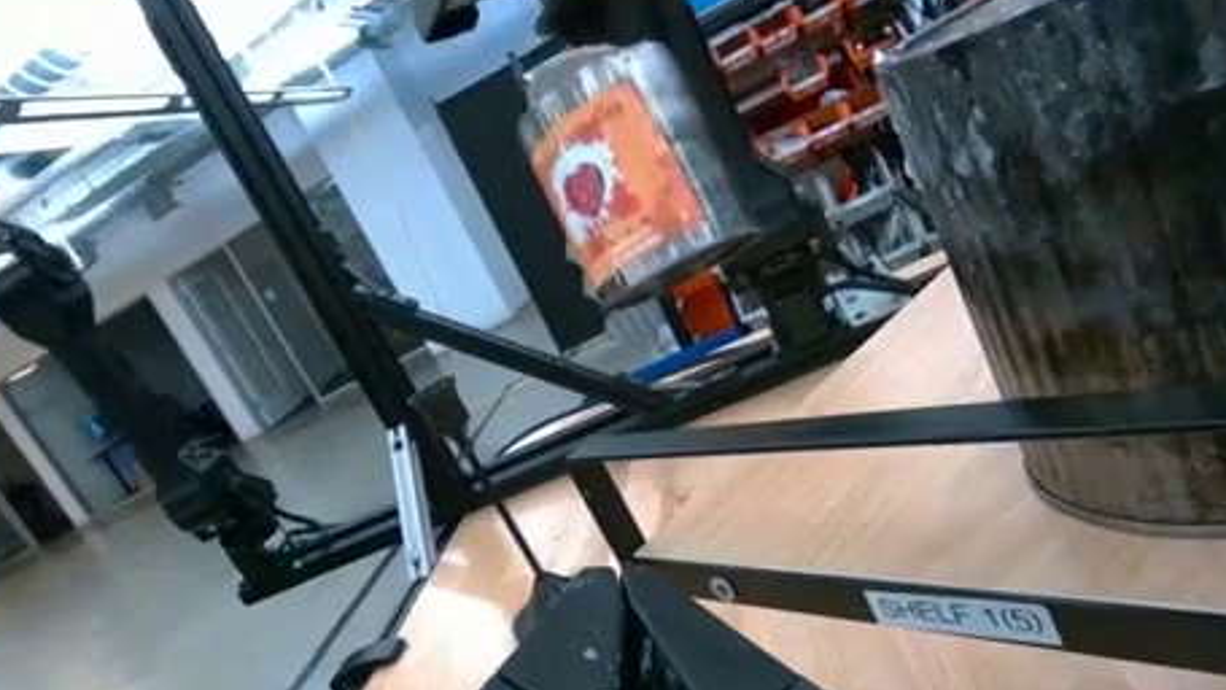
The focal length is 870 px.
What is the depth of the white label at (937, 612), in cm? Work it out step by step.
Actual size ≈ 3.4 cm
Opposite edges: (867, 603), (1054, 627)
Size in pixels = √((1054 - 867)² + (627 - 603)²) = 189 px
Depth = focal length · actual size / size in pixels = 870 · 3.4 / 189 = 15.7 cm
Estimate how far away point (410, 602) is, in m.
0.716
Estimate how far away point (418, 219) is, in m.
5.340
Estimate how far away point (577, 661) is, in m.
0.077
